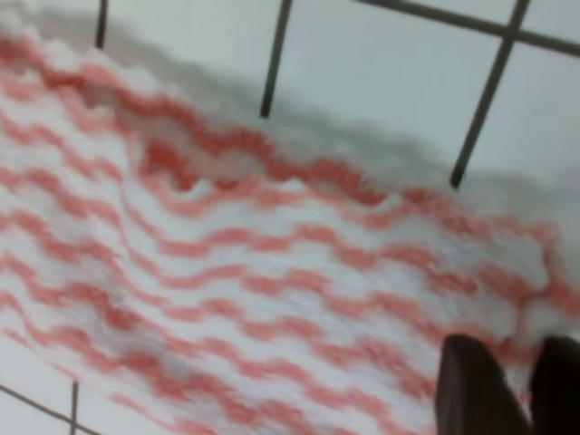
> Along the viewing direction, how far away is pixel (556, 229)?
approx. 12.5 centimetres
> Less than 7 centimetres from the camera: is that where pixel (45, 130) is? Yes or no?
no
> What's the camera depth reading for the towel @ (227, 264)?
approx. 15.3 centimetres
